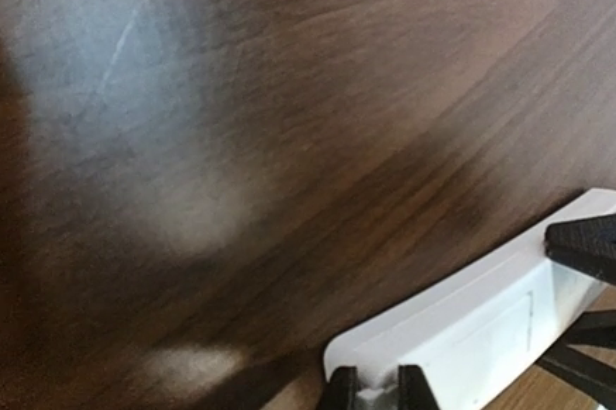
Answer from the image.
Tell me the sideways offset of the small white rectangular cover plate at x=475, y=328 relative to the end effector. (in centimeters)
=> Right by 2.4 centimeters.
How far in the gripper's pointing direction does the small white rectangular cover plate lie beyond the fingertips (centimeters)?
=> Around 1.7 centimeters.
